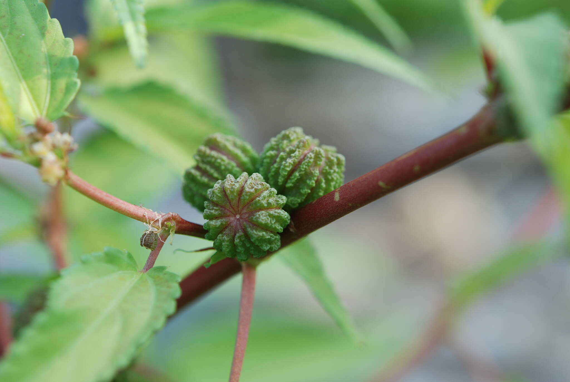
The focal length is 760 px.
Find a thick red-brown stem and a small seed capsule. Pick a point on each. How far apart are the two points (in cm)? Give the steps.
Thick red-brown stem: at (365, 192), depth ~ 10.3 cm
Small seed capsule: at (245, 217), depth ~ 10.4 cm
Gap across the image ~ 1.7 cm
Depth gap = 10.4 - 10.3 = 0.1 cm
Straight-line distance = sqrt(gap across the image**2 + depth gap**2) = sqrt(1.7**2 + 0.1**2) = 1.7 cm
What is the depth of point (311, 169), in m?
0.107
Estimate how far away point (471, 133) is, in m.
0.100
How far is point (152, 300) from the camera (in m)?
0.097
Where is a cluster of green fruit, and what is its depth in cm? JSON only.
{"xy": [257, 188], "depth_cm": 10.4}
